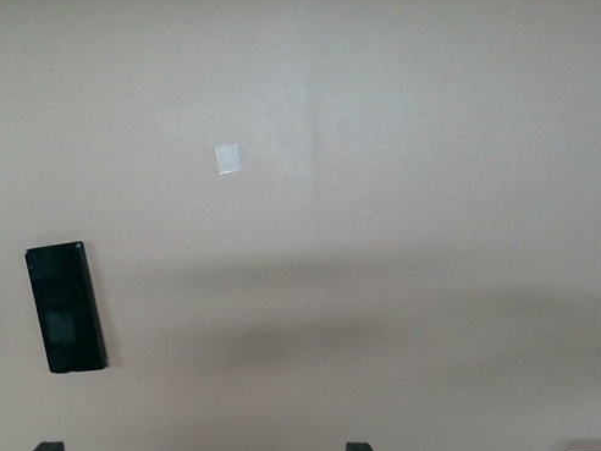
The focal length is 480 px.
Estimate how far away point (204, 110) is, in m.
0.511
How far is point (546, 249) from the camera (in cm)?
50.2
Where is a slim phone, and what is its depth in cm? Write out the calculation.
Pixel: (64, 307)
Endpoints: (53, 246), (79, 371)
Size in pixels = sqrt((79 - 53)**2 + (371 - 246)**2) = 128 px
True size ~ 15.4 cm
Depth = focal length * true size / size in pixels = 480 * 15.4 / 128 = 57.8 cm
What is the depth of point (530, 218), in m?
0.498
